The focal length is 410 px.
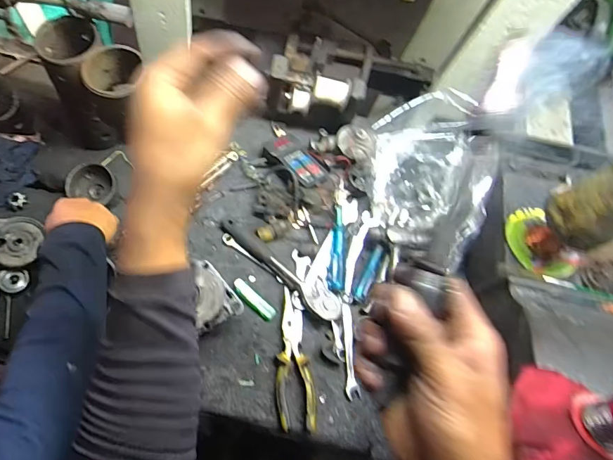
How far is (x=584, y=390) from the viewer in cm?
44.9

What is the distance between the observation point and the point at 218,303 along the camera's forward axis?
607mm

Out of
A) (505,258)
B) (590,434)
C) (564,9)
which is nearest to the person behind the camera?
(590,434)

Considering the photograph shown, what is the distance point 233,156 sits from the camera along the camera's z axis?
72.3 cm

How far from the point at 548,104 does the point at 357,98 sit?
599 millimetres

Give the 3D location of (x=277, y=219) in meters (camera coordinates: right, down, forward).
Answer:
(-0.057, -0.019, 0.722)

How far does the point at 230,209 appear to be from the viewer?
0.724 meters

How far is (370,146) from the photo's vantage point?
2.417 feet

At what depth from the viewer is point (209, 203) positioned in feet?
2.337

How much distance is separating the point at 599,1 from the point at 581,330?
688 millimetres

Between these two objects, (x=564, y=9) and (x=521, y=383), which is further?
(x=564, y=9)

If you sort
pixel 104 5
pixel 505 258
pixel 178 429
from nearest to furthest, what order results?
pixel 178 429 < pixel 104 5 < pixel 505 258

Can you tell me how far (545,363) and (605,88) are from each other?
1.109m

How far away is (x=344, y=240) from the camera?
72.1 cm

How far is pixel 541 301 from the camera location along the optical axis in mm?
566

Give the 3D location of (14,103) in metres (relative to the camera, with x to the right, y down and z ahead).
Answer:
(-0.493, -0.213, 0.607)

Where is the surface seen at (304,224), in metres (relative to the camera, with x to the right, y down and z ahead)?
(-0.010, -0.012, 0.736)

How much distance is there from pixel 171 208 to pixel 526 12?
2.401ft

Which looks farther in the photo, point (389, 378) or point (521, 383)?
point (521, 383)

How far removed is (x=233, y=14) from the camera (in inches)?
89.96

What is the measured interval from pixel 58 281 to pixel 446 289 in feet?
1.206

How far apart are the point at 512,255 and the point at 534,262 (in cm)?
2.9

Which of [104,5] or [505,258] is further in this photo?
[505,258]
